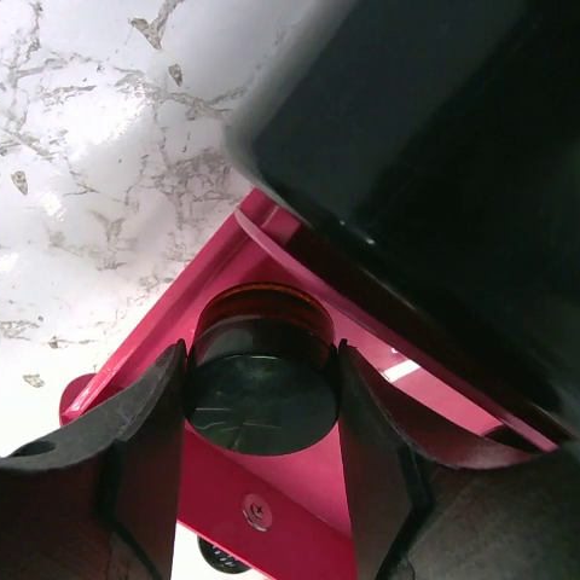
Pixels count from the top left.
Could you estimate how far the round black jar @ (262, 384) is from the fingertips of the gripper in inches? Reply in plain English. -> 0.9 in away.
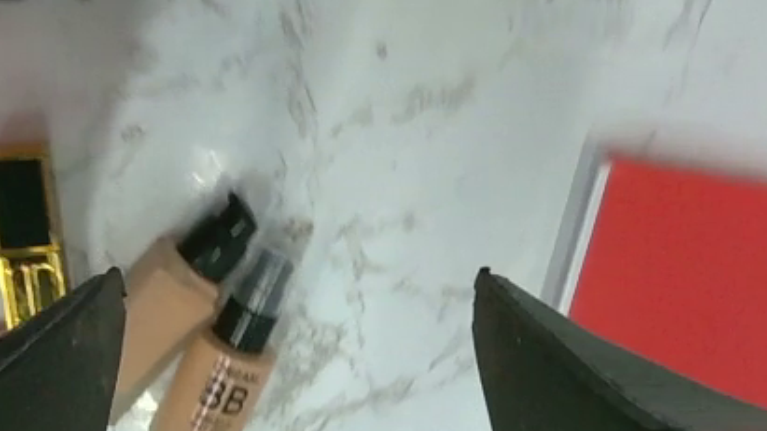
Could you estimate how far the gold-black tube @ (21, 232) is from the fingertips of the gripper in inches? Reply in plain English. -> 6.2 in away.
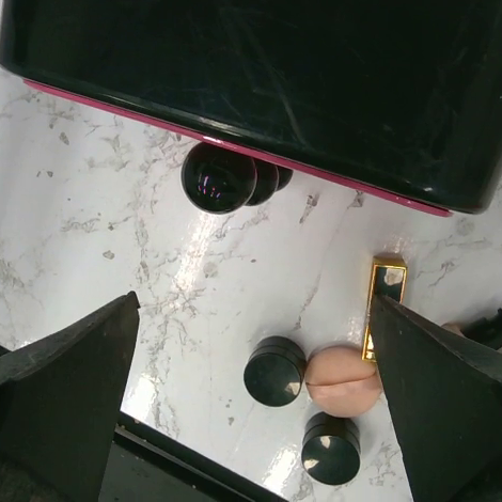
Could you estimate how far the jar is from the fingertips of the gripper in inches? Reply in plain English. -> 7.1 in away.
